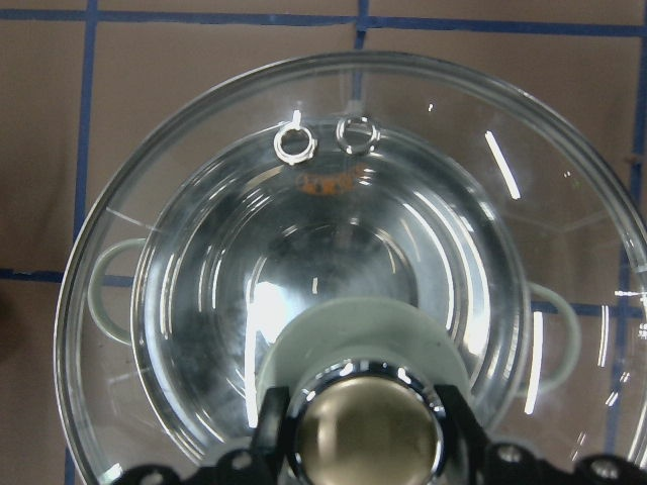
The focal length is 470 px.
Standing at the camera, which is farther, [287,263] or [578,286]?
[578,286]

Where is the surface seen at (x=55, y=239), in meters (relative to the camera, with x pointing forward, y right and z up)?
(0.426, -0.251, -0.001)

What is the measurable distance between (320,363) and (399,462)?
37 millimetres

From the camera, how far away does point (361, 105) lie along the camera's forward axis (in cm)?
21.5

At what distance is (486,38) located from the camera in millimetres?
399

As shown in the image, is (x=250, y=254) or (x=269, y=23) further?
(x=269, y=23)

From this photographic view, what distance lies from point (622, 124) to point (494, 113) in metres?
0.265

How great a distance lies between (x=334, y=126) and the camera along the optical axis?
8.76 inches

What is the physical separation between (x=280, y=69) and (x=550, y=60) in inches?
11.58

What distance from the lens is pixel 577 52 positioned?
0.394 meters

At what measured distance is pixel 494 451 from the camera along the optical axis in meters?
0.111

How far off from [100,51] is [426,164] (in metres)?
0.342

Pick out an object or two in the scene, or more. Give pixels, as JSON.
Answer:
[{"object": "lid", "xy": [344, 232]}]

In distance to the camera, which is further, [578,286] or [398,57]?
[578,286]

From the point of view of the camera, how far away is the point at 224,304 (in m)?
0.256

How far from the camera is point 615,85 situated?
0.392 m

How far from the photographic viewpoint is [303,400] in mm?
136

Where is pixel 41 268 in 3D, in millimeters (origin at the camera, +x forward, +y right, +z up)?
(427, -264, -27)
